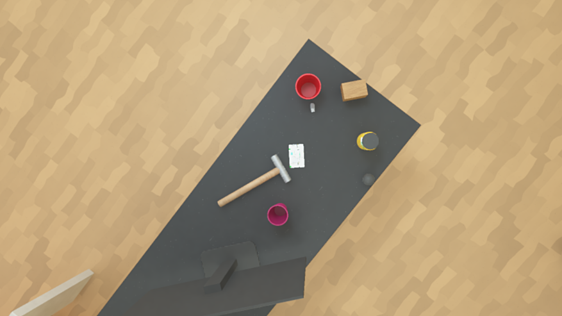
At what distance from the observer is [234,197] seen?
1.500 m

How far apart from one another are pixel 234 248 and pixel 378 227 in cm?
88.7

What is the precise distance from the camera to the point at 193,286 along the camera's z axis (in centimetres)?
138.7

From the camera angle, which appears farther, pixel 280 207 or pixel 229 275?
pixel 280 207

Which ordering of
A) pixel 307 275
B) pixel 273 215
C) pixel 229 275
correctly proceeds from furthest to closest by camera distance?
pixel 307 275 > pixel 273 215 > pixel 229 275

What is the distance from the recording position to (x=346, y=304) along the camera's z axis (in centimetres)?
210.9

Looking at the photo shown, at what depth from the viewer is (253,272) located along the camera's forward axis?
137.5cm

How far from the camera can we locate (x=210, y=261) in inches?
60.30

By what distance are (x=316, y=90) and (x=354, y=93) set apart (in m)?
0.152

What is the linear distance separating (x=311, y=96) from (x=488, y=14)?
1.169 meters

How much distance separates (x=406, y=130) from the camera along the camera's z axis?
4.797ft

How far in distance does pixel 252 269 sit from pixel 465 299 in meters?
1.281

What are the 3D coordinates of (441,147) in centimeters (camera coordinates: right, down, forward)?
(82.2, -5.3, 203.9)

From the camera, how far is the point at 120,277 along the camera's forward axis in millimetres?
2208

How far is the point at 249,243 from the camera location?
1.516m

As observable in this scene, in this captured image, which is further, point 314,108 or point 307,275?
point 307,275

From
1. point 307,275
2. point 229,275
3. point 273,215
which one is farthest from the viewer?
point 307,275

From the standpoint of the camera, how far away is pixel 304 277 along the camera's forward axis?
120.1 cm

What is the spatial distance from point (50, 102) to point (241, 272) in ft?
5.107

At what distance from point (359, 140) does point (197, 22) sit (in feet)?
4.018

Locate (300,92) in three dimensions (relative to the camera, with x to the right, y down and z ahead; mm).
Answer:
(73, -241, 1467)

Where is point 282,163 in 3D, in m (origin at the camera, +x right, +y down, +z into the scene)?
(0.005, 0.021, 1.491)
